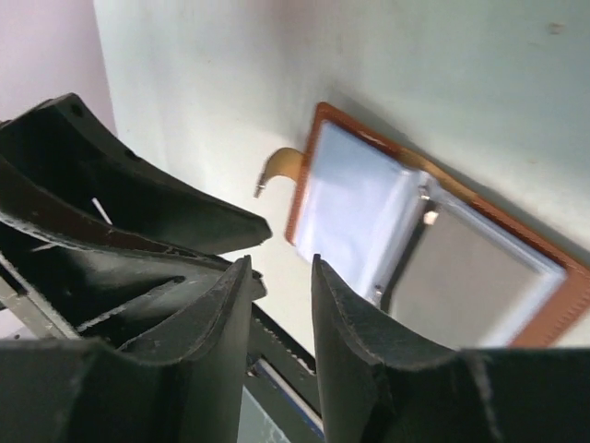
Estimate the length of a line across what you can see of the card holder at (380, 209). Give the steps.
True span ≈ 17.8 cm
Edge pixels: (279, 150), (559, 336)
Span in pixels = sqrt((559 - 279)^2 + (336 - 150)^2) = 336 px
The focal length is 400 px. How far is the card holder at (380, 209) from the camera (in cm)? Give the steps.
Distance = focal length * true span / span in pixels = 400 * 17.8 / 336 = 21.2 cm
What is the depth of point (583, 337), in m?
0.155
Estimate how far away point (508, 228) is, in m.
0.167
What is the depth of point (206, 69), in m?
0.335
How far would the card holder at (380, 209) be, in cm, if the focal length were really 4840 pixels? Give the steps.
Distance = focal length * true span / span in pixels = 4840 * 17.8 / 336 = 256.4 cm
